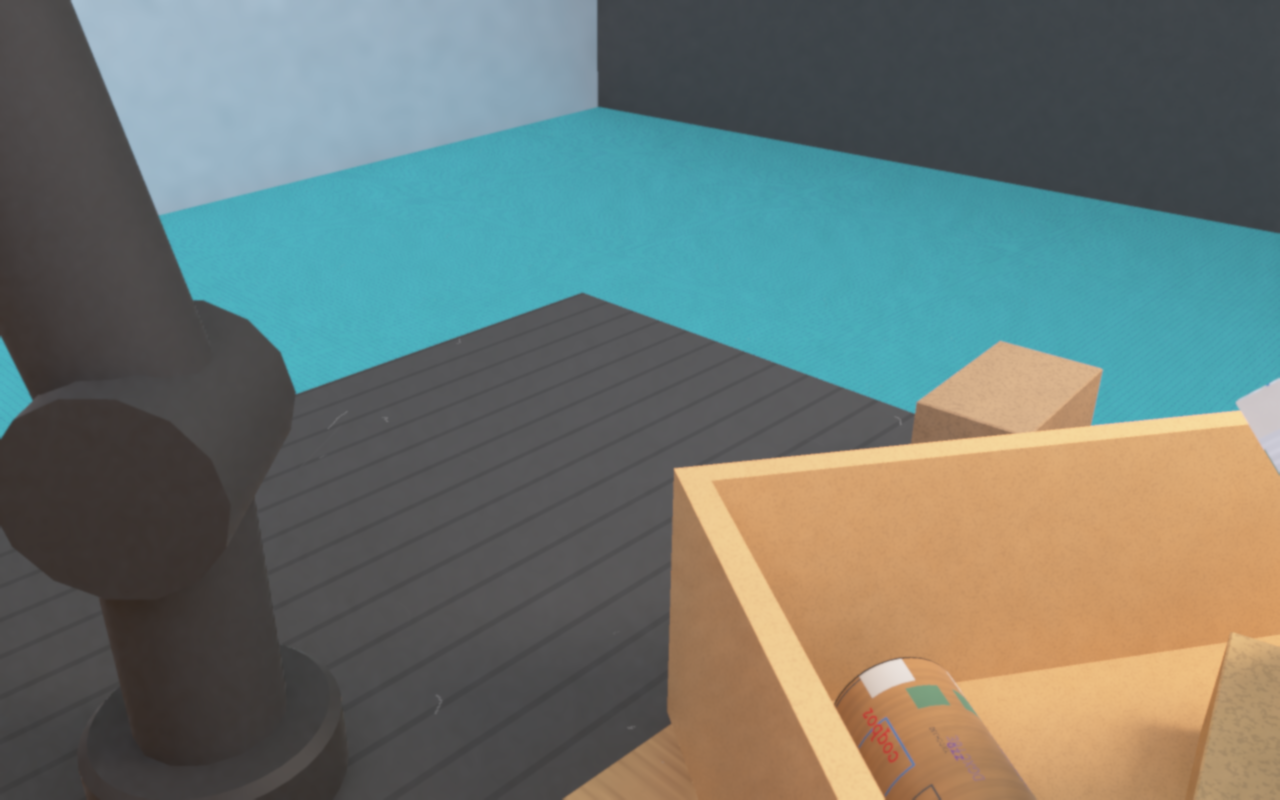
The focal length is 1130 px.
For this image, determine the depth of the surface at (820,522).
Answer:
44.6 cm.
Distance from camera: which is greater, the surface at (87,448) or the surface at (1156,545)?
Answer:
The surface at (1156,545).
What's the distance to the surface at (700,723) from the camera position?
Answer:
42.7 cm.
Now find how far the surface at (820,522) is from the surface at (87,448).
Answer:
26.1 cm.
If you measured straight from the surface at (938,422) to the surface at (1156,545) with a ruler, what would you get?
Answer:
10.9 cm.
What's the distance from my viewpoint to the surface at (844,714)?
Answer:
42.8 cm.
